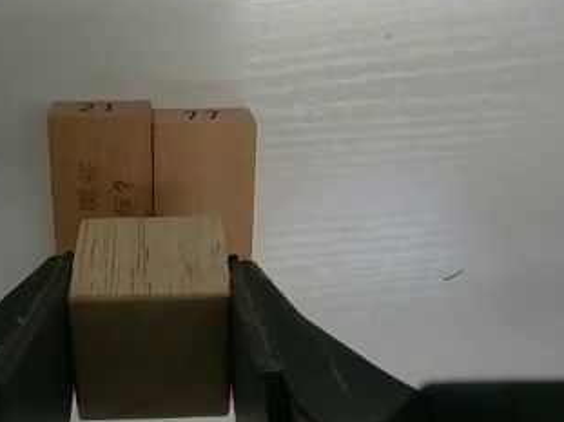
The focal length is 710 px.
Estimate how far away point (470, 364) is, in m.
0.212
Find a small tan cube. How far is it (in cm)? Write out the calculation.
Position in the image: (151, 276)
Endpoints: (147, 220), (152, 417)
Span in pixels = √((152 − 147)² + (417 − 220)²) = 197 px
Physical span ≈ 3.7 cm
Distance from the camera = focal length × physical span / span in pixels = 710 × 3.7 / 197 = 13.3 cm
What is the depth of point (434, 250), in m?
0.198
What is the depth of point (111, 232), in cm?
14.0
